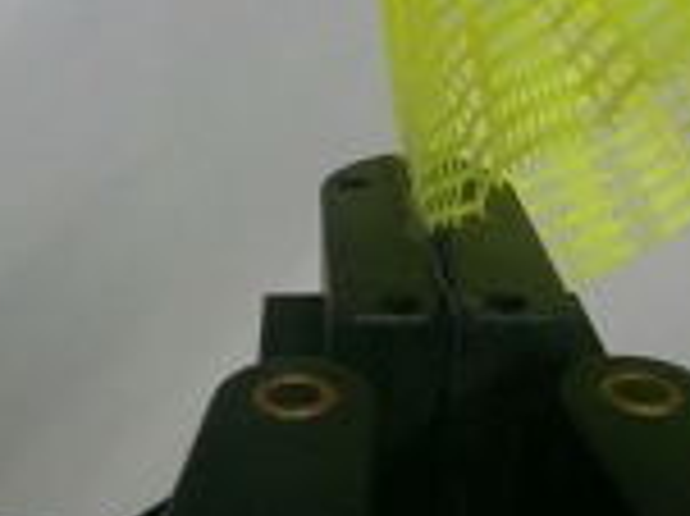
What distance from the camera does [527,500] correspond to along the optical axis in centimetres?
8.8

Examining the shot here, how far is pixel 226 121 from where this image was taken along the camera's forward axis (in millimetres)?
247

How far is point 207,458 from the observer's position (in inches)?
2.83

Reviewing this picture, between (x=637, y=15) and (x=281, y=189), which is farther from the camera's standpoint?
(x=281, y=189)

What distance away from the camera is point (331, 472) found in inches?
2.78

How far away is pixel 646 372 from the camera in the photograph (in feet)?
0.27

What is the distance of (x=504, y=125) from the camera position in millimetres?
97

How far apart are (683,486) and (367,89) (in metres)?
0.20

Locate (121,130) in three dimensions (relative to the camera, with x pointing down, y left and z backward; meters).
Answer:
(-0.031, 0.055, -0.243)

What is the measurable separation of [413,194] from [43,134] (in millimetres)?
151

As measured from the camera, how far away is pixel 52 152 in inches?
9.43

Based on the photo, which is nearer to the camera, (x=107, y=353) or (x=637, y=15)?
(x=637, y=15)

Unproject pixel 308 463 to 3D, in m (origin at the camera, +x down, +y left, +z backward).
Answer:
(0.015, 0.003, -0.072)

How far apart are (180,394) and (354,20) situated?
0.11m

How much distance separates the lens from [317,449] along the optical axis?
7.3 cm

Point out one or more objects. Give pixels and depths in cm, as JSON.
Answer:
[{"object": "yellow shuttlecock", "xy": [646, 6], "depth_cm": 9.0}]

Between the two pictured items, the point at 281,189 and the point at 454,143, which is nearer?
the point at 454,143

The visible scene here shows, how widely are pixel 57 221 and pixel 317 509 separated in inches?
7.22
